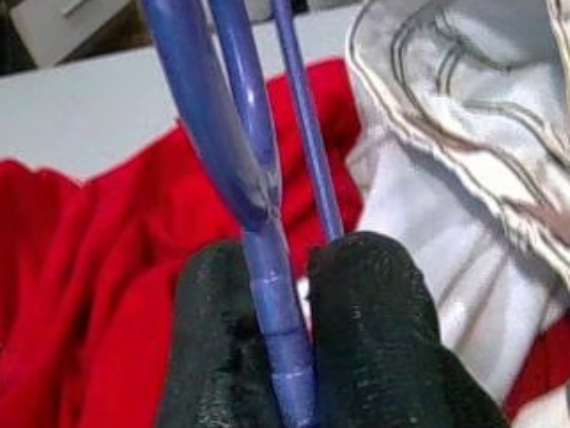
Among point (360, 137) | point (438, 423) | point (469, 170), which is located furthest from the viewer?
point (360, 137)

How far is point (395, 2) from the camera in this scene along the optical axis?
0.349m

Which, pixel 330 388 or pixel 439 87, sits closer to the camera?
pixel 330 388

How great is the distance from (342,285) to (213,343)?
0.016 metres

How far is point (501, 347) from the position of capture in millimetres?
228

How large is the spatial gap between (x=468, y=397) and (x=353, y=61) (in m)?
0.305

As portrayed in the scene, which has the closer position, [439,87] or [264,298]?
[264,298]

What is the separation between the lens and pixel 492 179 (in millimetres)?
252

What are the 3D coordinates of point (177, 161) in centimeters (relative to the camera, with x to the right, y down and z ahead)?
(-5.6, -2.7, 37.3)

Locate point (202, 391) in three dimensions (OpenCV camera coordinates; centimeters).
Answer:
(-0.8, 1.7, 6.6)

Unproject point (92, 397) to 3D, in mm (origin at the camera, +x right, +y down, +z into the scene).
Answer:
(-68, 65, 251)

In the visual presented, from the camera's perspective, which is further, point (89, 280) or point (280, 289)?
point (89, 280)

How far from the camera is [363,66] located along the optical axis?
353 mm

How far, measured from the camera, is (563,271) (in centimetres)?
20.4

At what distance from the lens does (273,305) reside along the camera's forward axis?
0.072 m

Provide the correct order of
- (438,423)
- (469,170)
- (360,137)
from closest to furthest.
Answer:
(438,423) < (469,170) < (360,137)

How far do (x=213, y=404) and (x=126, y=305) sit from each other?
229 millimetres

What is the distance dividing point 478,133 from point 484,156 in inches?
1.15

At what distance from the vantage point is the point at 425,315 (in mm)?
75

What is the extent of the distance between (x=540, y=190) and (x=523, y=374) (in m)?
0.064

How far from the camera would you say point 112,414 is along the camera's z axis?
24.2 cm

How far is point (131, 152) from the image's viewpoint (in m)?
0.462

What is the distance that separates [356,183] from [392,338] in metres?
0.273
